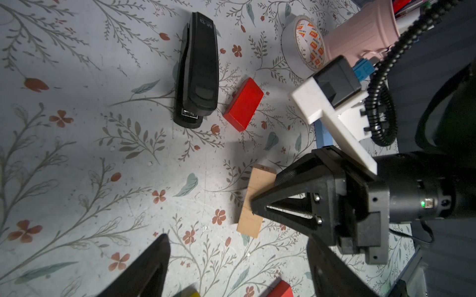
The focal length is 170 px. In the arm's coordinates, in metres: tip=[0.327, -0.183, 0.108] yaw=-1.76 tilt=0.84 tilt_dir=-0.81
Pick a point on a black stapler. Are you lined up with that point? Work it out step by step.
Black stapler: at (197, 82)
Spot straight below the gripper: (189, 215)
Gap right in the picture ≈ -0.014 m (measured in the arm's xy plane; from this camera angle, the point appears right of the landing spot)
Gap up in the picture ≈ 0.109 m
Picture right, in the arm's axes = (cos(yaw), sin(yaw)) = (cos(-1.76), sin(-1.76)) = (-0.188, -0.982)
Picture up, in the arm's axes = (-sin(yaw), cos(yaw)) = (0.982, -0.188)
Move = gap right × picture right + gap up × picture up = -0.014 × (-0.188, -0.982) + 0.109 × (0.982, -0.188) = (0.110, -0.007) m
Target = tip + move = (0.327, -0.183) + (0.110, -0.007) = (0.437, -0.190) m
Distance to move = √(0.110² + (-0.007)²) = 0.110 m
Lined up (within 0.02 m)? 0.110 ≥ 0.02, so no
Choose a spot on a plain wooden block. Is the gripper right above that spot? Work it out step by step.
Plain wooden block: at (263, 174)
Spot straight below the gripper: (189, 215)
Gap right in the picture ≈ 0.058 m
Gap up in the picture ≈ 0.039 m
Picture right, in the arm's axes = (cos(yaw), sin(yaw)) = (cos(-1.76), sin(-1.76)) = (-0.188, -0.982)
Picture up, in the arm's axes = (-sin(yaw), cos(yaw)) = (0.982, -0.188)
Move = gap right × picture right + gap up × picture up = 0.058 × (-0.188, -0.982) + 0.039 × (0.982, -0.188) = (0.027, -0.064) m
Target = tip + move = (0.327, -0.183) + (0.027, -0.064) = (0.354, -0.247) m
Distance to move = √(0.027² + (-0.064)²) = 0.069 m
Lined up (within 0.02 m)? 0.069 ≥ 0.02, so no
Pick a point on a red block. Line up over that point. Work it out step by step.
Red block: at (238, 113)
Spot straight below the gripper: (189, 215)
Gap right in the picture ≈ 0.047 m
Gap up in the picture ≈ 0.106 m
Picture right, in the arm's axes = (cos(yaw), sin(yaw)) = (cos(-1.76), sin(-1.76)) = (-0.188, -0.982)
Picture up, in the arm's axes = (-sin(yaw), cos(yaw)) = (0.982, -0.188)
Move = gap right × picture right + gap up × picture up = 0.047 × (-0.188, -0.982) + 0.106 × (0.982, -0.188) = (0.095, -0.066) m
Target = tip + move = (0.327, -0.183) + (0.095, -0.066) = (0.422, -0.249) m
Distance to move = √(0.095² + (-0.066)²) = 0.116 m
Lined up to begin with (within 0.02 m)? 0.116 ≥ 0.02, so no
